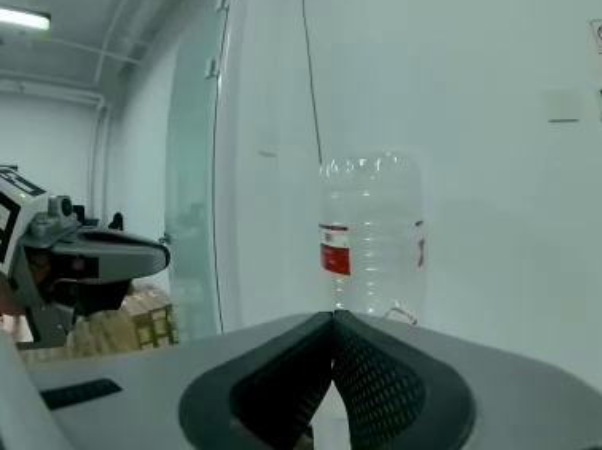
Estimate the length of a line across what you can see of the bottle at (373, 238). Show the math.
Physical size ≈ 22.2 cm
Edge pixels: (320, 238), (424, 238)
Size in pixels = 424 − 320 = 104 px
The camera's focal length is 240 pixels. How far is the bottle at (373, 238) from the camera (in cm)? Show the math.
Distance from the camera = focal length × physical size ÷ size in pixels = 240 × 22.2 ÷ 104 = 51.2 cm
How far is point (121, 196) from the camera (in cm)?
255.9
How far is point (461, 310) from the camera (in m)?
0.624
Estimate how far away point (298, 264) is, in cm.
93.7
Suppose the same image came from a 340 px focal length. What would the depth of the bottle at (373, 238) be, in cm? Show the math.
Distance from the camera = focal length × physical size ÷ size in pixels = 340 × 22.2 ÷ 104 = 72.6 cm
